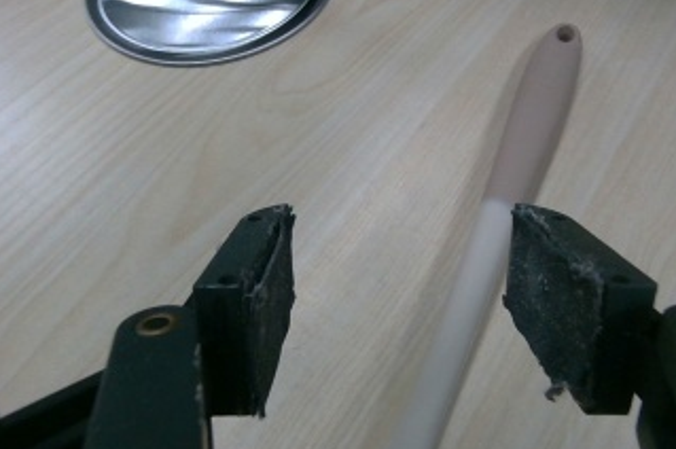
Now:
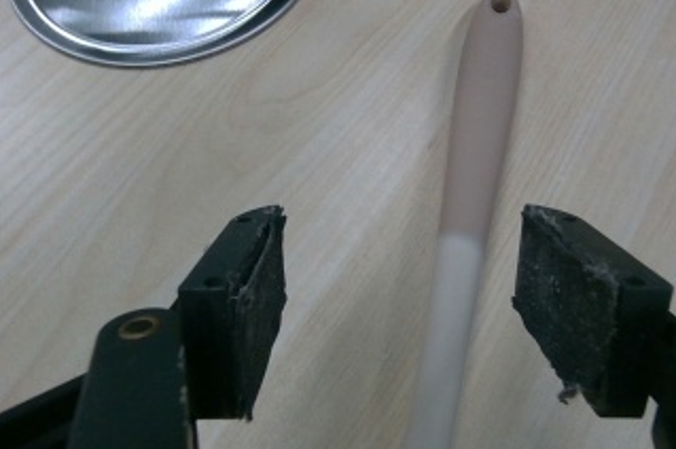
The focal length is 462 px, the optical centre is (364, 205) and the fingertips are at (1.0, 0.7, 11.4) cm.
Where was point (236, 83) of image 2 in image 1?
[264, 78]
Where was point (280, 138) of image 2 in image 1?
[300, 119]
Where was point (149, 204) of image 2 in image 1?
[191, 168]
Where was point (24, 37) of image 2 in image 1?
[96, 42]
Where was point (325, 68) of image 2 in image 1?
[337, 67]
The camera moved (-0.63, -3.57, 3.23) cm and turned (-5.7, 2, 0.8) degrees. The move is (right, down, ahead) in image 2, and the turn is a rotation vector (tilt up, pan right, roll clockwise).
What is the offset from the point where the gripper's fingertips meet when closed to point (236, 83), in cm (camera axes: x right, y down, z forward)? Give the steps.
Same point in image 1: (264, 78)
Lens distortion: small
Without the rotation = (264, 78) rotated by (5.7, -2, -0.8) degrees = (241, 27)
Disparity in y = 27 - 83 = -56 px
Pixels from centre = 27 - 205 = -178 px
Depth = (focal length * move down - pixels from centre * move ahead) / disparity = (462 * (-3.57) - (-178) * 3.23) / (-56) = (-1649.34 - (-574.94)) / (-56) = -1074.4 / (-56) = 19.2 cm
Right of the camera = (x - centre x) * depth / focal length = (236 - 364) * 19.2 / 462 = -5.3 cm
Down from the camera = (y - centre y) * depth / focal length = (83 - 205) * 19.2 / 462 = -5.1 cm
Offset = (right, down, depth) - fingertips = (-5.3, -5.1, 19.2) - (1.0, 0.7, 11.4) = (-6.3, -5.8, 7.8) cm
If I closed now, would that point be between the fingertips? no
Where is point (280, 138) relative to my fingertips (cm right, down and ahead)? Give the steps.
Same point in image 1: (300, 119)
Lens distortion: small
Without the rotation = (300, 119) rotated by (5.7, -2, -0.8) degrees = (280, 71)
Disparity in y = 71 - 138 = -67 px
Pixels from centre = 71 - 205 = -134 px
Depth = (focal length * move down - pixels from centre * move ahead) / disparity = (462 * (-3.57) - (-134) * 3.23) / (-67) = (-1649.34 - (-432.82)) / (-67) = -1216.52 / (-67) = 18.2 cm
Right of the camera = (x - centre x) * depth / focal length = (280 - 364) * 18.2 / 462 = -3.3 cm
Down from the camera = (y - centre y) * depth / focal length = (138 - 205) * 18.2 / 462 = -2.6 cm
Offset = (right, down, depth) - fingertips = (-3.3, -2.6, 18.2) - (1.0, 0.7, 11.4) = (-4.3, -3.3, 6.8) cm
If I closed now, would that point be between the fingertips? no
